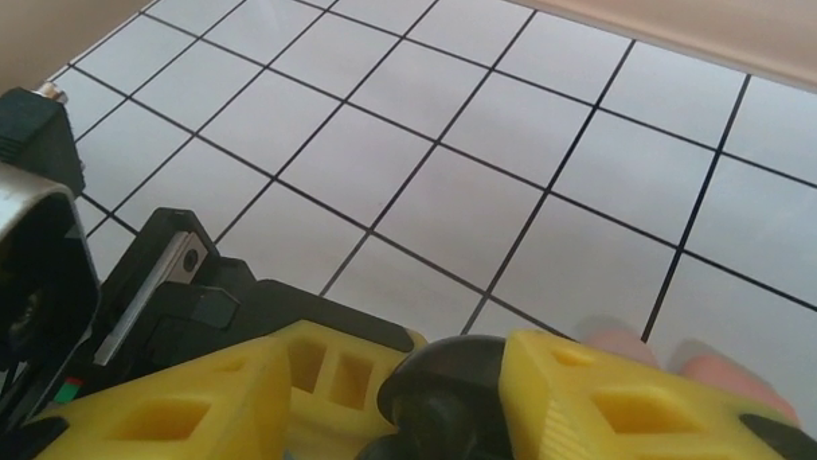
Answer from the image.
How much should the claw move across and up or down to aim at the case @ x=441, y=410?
Needs 0.8 cm right and 0.9 cm down to point at the case @ x=441, y=410.
